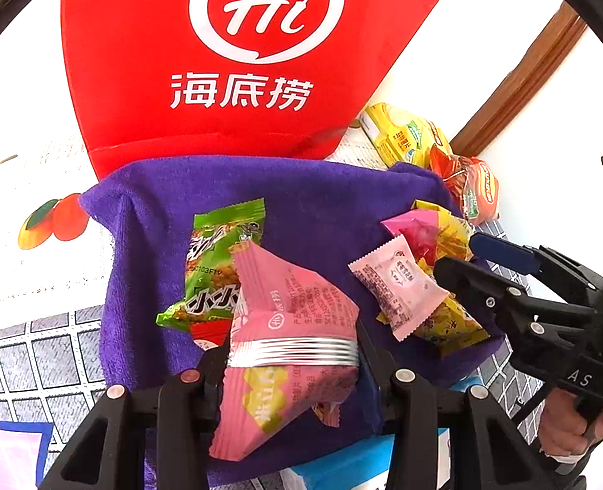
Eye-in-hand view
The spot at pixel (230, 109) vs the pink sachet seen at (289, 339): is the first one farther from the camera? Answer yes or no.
Yes

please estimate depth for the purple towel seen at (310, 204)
Approx. 8.8 inches

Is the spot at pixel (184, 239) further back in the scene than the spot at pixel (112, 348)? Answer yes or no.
Yes

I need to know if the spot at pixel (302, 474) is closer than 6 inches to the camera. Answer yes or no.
Yes

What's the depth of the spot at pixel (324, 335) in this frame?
Approx. 3.4 inches

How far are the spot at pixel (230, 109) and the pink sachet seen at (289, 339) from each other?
Approx. 6.0 inches

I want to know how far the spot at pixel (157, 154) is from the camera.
Approx. 6.4 inches

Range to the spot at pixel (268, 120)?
Approx. 7.0 inches

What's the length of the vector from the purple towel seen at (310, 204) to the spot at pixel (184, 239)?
Approx. 4.3 inches

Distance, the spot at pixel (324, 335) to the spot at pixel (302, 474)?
Approx. 3.1 inches

